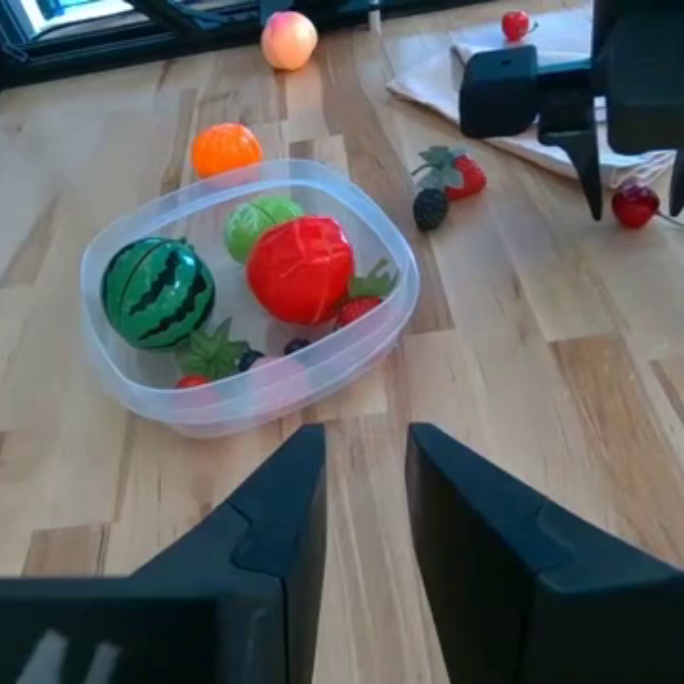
1. If this photo were rotated 90 degrees counterclockwise, would the striped melon end up nearer the bottom or top?
bottom
2. If the strawberry seen at (460, 175) were in the middle of the frame, which direction, left or right, would the camera turn to put the striped melon there instead?
left
3. Turn this picture upside down. Is the red cherry seen at (637, 204) then on the left or right of the dark berry?
left
4. If the strawberry seen at (460, 175) and the red ball traded places, would the strawberry seen at (460, 175) end up to the left or right of the red ball?
left
5. Between the red ball and the dark berry, which has the smaller pixel column number, counting from the image's left edge: the dark berry or the red ball?
the red ball
